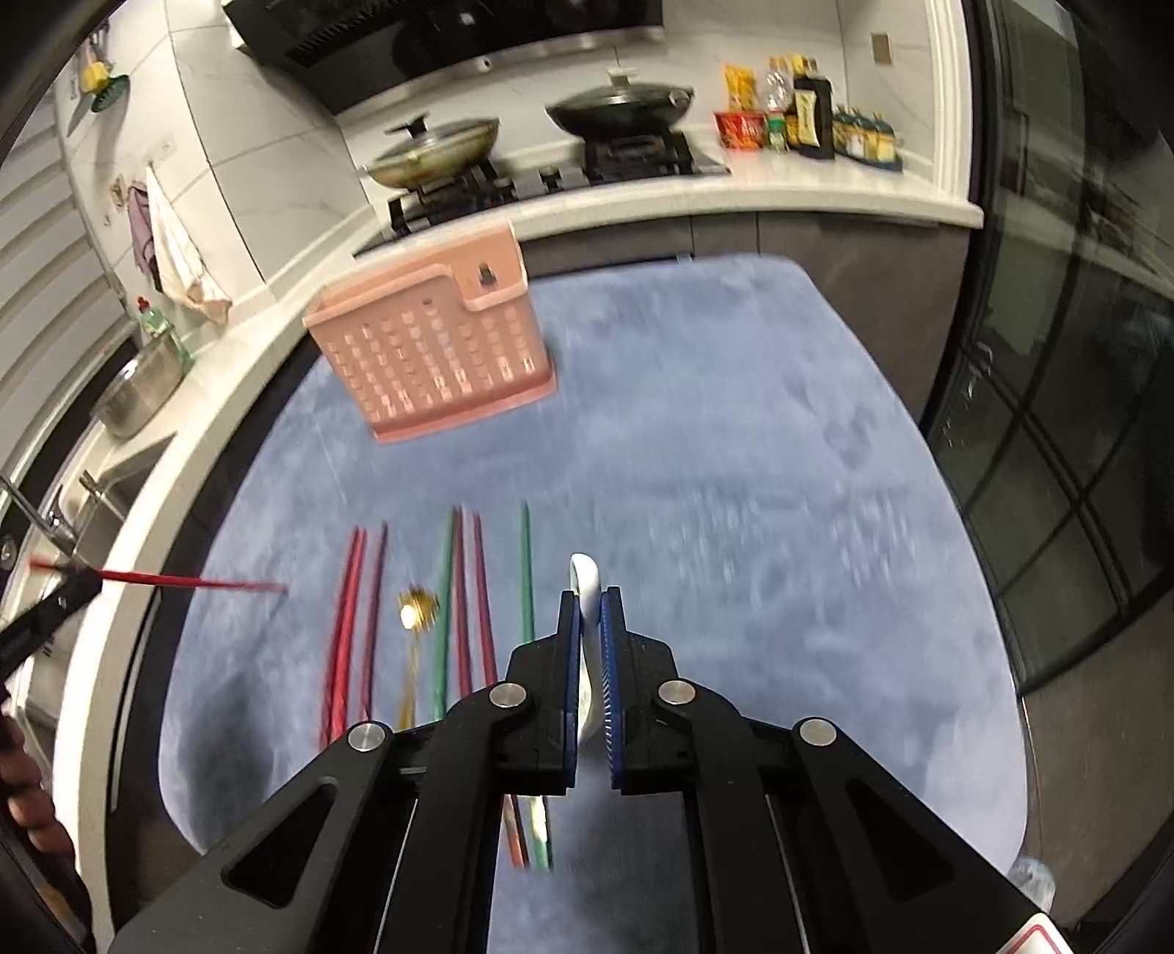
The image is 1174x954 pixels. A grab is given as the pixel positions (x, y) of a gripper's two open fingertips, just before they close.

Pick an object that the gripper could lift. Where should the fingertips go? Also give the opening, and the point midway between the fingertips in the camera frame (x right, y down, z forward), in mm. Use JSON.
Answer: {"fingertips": [[397, 639], [442, 584]], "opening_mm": 50, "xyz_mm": [-115, 80, 285]}

